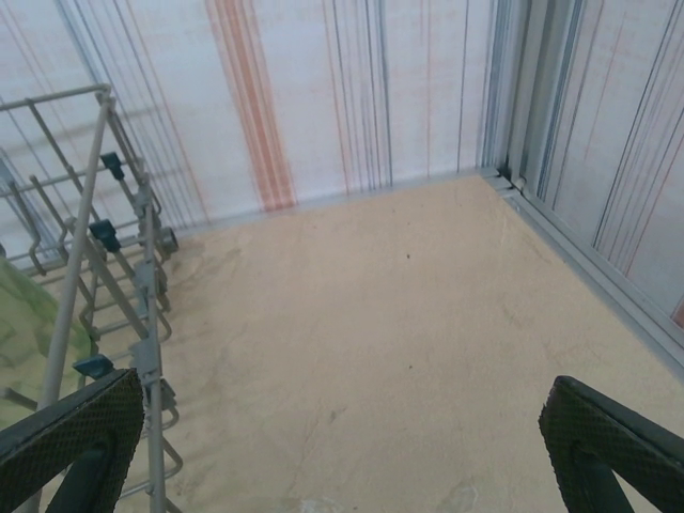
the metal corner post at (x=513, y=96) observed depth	0.462 meters
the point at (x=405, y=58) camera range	0.433 meters
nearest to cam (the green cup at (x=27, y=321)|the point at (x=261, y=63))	the green cup at (x=27, y=321)
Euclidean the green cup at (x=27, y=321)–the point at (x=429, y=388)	0.242 meters
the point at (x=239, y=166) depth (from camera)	0.471 meters
